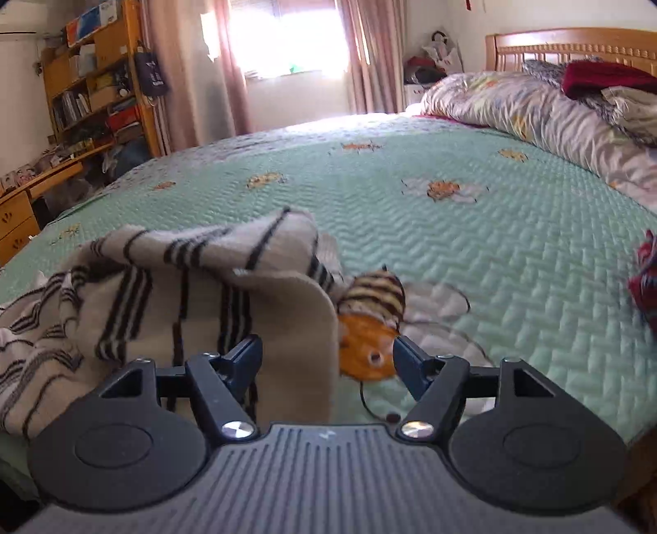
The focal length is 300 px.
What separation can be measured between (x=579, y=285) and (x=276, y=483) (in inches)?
11.81

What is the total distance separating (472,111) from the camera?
95.0 cm

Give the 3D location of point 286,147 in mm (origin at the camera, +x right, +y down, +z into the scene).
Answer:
(-152, -421, 1007)

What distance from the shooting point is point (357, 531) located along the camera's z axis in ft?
0.116

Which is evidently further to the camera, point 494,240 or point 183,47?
point 183,47

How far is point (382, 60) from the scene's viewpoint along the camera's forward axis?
2031 millimetres

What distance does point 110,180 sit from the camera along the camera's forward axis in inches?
75.93

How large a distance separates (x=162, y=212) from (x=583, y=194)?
0.813 metres

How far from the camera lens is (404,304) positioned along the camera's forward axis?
0.785 ft

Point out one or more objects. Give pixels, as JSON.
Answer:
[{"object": "wooden headboard", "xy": [570, 44]}]

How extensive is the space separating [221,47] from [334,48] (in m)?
1.044

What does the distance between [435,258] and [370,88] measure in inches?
94.19

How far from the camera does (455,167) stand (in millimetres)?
552

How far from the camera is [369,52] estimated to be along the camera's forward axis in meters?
2.020

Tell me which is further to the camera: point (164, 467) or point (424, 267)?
point (424, 267)

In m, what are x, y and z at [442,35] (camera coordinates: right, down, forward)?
(0.947, -1.953, 1.903)

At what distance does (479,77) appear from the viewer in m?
1.076

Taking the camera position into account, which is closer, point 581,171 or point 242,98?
point 581,171
